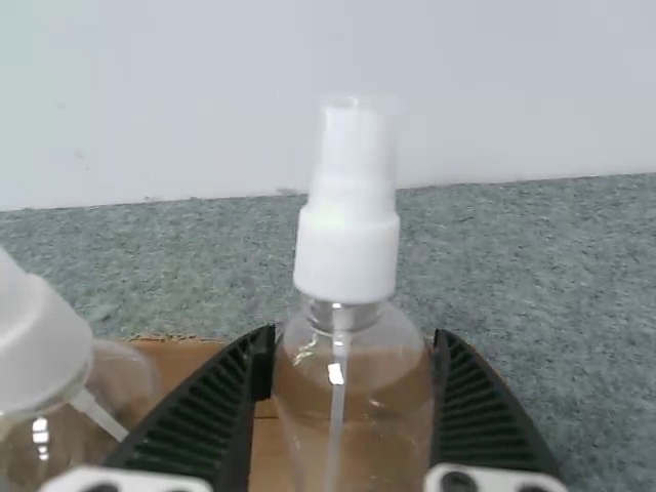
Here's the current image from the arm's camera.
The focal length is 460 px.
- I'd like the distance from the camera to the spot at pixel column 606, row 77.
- 276 mm
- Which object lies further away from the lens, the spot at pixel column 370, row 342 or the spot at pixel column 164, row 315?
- The spot at pixel column 164, row 315
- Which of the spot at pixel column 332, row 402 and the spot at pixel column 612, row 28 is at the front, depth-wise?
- The spot at pixel column 332, row 402
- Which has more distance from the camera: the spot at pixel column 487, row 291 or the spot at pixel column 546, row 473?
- The spot at pixel column 487, row 291
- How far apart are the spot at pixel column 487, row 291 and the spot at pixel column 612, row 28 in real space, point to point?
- 164 mm
